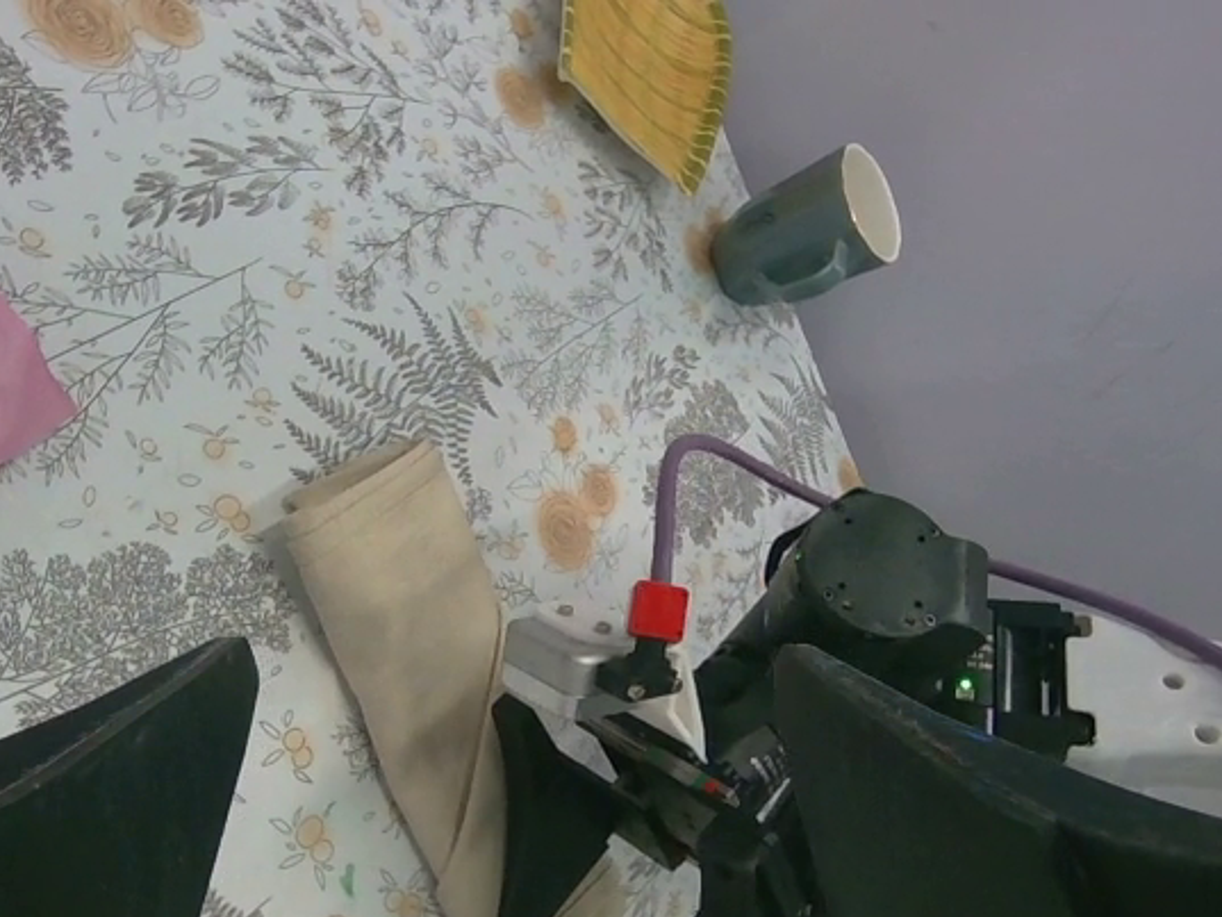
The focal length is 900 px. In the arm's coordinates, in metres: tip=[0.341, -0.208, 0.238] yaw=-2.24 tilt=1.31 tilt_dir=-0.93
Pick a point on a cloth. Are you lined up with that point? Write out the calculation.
Cloth: pixel (378, 535)
Spot straight below the gripper: (67, 756)
Gap right in the picture ≈ 0.096 m
Gap up in the picture ≈ 0.094 m
Picture right, in the arm's axes = (cos(yaw), sin(yaw)) = (cos(-2.24), sin(-2.24)) = (-0.620, -0.784)
Picture up, in the arm's axes = (-sin(yaw), cos(yaw)) = (0.784, -0.620)
Move = gap right * picture right + gap up * picture up = 0.096 * (-0.620, -0.784) + 0.094 * (0.784, -0.620) = (0.014, -0.134) m
New position = tip + move = (0.341, -0.208) + (0.014, -0.134) = (0.355, -0.342) m
Length of the move = sqrt(0.014^2 + (-0.134)^2) = 0.135 m
Lined up (within 0.02 m)? 0.135 >= 0.02, so no
